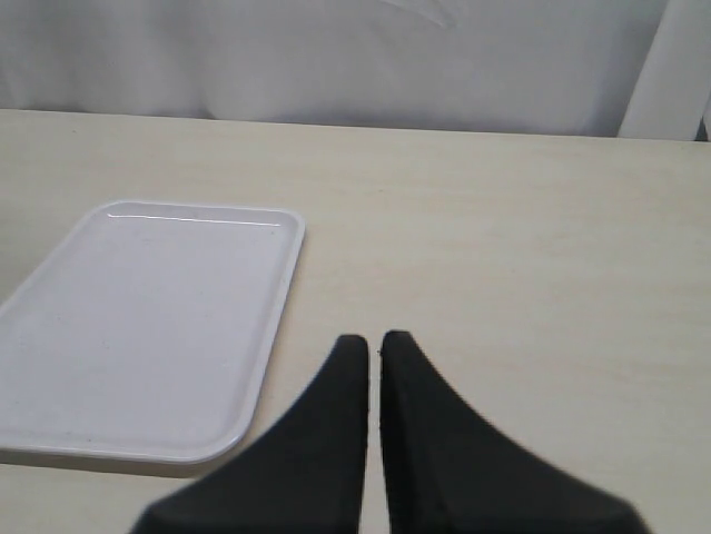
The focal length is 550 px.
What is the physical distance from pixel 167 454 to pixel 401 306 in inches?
7.66

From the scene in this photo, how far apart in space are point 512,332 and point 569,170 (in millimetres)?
289

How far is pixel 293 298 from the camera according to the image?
43.0cm

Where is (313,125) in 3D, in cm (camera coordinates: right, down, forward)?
(-5.5, -18.4, 70.6)

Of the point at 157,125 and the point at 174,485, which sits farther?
the point at 157,125

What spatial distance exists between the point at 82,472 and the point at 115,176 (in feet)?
1.16

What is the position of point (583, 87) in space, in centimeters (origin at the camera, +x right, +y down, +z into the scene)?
(27.4, -21.6, 65.7)

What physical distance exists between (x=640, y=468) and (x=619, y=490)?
0.02 metres

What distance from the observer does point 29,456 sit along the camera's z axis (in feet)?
1.05

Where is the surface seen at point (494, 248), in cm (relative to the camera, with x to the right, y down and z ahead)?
(12.5, -1.7, 49.3)

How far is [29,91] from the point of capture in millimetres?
712

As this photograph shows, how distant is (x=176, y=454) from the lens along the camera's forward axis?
1.042ft

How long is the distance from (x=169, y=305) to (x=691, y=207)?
50.7cm

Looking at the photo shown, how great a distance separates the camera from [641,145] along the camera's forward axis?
2.211ft

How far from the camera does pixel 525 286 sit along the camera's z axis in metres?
0.45

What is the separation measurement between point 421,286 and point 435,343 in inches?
2.52

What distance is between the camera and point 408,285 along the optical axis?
447mm

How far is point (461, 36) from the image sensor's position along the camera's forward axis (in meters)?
0.64

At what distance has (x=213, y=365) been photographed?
0.37 m

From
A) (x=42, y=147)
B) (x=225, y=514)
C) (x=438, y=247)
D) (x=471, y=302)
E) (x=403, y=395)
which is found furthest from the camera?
(x=42, y=147)

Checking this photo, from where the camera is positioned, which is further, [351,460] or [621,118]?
[621,118]

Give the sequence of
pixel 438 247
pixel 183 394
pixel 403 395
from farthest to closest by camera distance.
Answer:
pixel 438 247 → pixel 183 394 → pixel 403 395

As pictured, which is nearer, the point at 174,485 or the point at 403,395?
the point at 403,395
